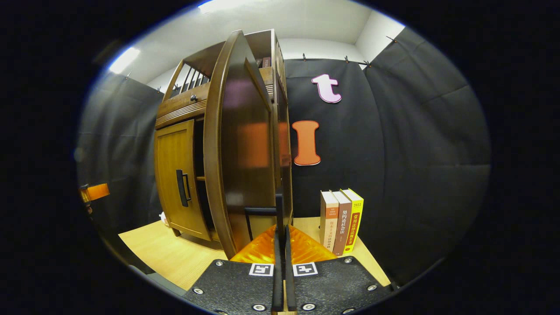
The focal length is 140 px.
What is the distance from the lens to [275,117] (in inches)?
15.40

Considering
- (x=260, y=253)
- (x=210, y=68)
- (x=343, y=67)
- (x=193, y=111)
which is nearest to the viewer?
(x=260, y=253)

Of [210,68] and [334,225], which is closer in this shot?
[334,225]

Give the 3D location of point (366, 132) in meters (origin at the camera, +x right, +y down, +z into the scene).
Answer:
(0.624, -0.236, 0.871)

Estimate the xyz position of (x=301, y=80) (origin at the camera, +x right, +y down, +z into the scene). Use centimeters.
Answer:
(16.0, -73.6, 95.2)

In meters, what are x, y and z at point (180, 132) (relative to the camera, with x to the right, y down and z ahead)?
(-0.405, -0.127, 0.445)

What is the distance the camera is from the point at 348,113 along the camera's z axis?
90.4 centimetres

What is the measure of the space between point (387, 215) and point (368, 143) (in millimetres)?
632

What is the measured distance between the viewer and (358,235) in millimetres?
861

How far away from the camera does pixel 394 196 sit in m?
0.715

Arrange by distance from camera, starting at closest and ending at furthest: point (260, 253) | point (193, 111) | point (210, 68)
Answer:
point (260, 253) → point (193, 111) → point (210, 68)

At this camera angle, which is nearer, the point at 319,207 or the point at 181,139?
the point at 181,139

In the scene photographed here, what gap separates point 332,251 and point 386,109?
3.522 ft

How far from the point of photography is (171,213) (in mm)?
481

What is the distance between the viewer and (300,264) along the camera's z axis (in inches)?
2.49

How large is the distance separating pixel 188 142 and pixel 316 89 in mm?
975

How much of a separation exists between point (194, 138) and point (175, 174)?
0.641 feet

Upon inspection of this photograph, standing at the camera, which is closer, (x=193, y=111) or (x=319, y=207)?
(x=193, y=111)

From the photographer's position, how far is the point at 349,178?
89.9 cm

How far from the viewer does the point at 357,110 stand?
34.95 inches

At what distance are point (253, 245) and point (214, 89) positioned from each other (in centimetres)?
15.6

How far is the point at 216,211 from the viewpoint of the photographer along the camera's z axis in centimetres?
10.0

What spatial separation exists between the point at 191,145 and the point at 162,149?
0.666ft
